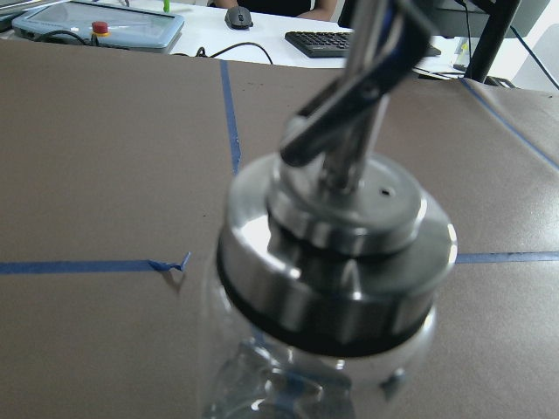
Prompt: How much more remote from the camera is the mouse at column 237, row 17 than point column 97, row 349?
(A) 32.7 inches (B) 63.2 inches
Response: (A)

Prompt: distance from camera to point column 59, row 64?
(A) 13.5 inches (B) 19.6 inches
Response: (B)

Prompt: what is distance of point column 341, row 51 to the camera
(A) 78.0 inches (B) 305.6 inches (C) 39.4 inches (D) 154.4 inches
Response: (C)

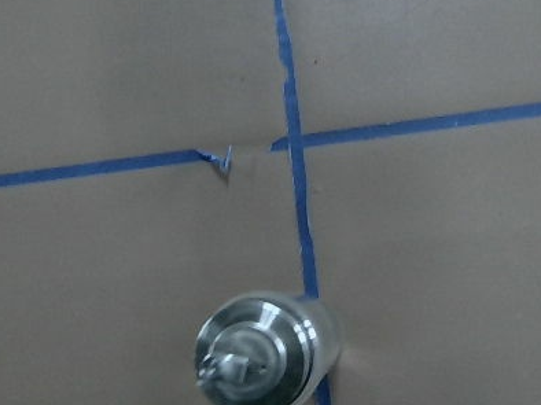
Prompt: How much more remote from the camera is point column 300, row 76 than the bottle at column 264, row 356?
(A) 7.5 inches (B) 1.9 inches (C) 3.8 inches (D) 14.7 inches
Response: (A)

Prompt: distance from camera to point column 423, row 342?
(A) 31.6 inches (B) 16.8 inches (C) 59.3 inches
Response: (B)

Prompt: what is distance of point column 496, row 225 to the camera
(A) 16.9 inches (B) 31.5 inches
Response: (A)

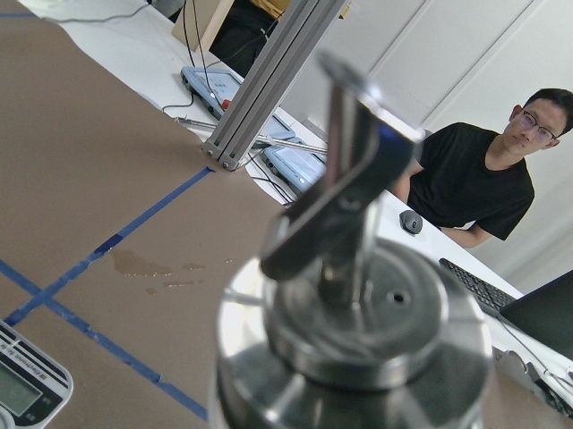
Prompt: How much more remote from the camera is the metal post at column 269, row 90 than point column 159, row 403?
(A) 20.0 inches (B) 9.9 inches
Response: (B)

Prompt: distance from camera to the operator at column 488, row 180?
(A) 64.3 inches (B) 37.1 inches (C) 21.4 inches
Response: (A)

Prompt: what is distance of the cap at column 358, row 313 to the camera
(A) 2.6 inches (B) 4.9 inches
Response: (B)

